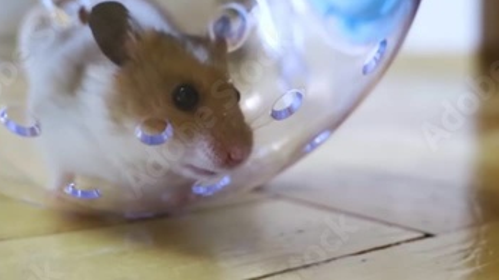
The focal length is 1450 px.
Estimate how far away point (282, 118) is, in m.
0.51
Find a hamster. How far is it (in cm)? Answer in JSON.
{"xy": [131, 95], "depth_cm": 49.2}
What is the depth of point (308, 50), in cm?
55.5
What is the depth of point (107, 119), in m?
0.50
